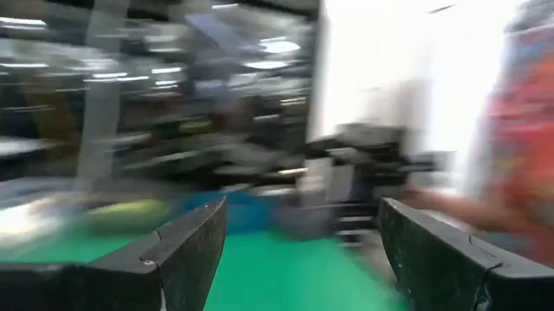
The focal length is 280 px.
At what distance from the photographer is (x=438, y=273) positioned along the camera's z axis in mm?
72

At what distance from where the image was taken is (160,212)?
61.4cm

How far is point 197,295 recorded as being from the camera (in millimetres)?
78

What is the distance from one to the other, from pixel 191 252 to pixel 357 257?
0.56m

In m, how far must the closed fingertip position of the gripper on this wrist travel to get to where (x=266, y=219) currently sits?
0.56

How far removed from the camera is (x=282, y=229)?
636 mm

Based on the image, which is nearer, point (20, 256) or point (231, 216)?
point (20, 256)

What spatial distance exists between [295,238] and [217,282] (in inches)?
9.36

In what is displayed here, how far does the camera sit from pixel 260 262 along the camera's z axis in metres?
0.51

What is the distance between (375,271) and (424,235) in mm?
508

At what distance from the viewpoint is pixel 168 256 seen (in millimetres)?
62

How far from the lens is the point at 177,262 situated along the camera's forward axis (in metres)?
0.07

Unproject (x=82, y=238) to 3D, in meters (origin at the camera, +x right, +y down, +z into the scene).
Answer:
(-0.364, 0.149, 0.514)

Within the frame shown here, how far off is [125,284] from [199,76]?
152.5 cm

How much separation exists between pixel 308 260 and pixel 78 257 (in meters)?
0.40

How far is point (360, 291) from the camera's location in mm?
457

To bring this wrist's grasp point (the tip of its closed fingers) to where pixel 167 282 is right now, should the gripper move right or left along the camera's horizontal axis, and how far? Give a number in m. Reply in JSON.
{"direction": "left", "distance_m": 0.035}

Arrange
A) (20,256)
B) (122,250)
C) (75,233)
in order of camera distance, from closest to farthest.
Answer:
(122,250) < (20,256) < (75,233)

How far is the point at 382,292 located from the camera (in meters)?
0.46

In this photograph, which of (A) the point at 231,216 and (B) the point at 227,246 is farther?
(A) the point at 231,216

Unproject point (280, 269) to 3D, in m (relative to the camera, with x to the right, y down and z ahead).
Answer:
(0.001, 0.197, 0.493)

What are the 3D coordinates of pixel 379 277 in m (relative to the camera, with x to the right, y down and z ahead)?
(0.182, 0.217, 0.507)

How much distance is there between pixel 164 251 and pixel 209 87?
1493mm

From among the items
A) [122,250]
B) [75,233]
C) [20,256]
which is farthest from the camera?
[75,233]

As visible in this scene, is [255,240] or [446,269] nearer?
[446,269]

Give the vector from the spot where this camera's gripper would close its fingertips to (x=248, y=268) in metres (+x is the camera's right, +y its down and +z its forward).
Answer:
(-0.063, 0.173, 0.378)

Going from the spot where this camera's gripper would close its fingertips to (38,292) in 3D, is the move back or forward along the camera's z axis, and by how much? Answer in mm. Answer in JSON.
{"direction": "back", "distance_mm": 73}
